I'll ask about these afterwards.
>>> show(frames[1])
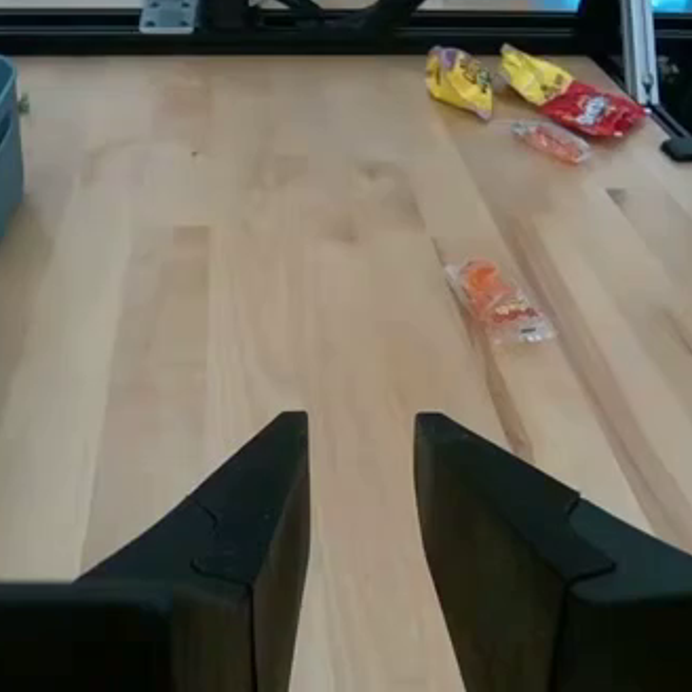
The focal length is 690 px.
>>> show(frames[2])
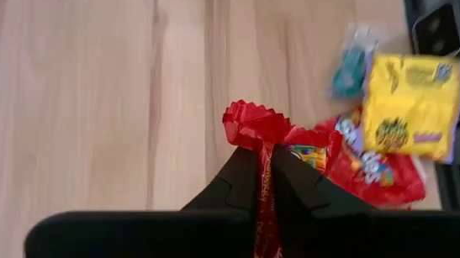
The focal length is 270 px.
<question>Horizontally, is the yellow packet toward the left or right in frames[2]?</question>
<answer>Right</answer>
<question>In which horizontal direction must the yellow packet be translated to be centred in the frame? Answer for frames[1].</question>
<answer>Left</answer>
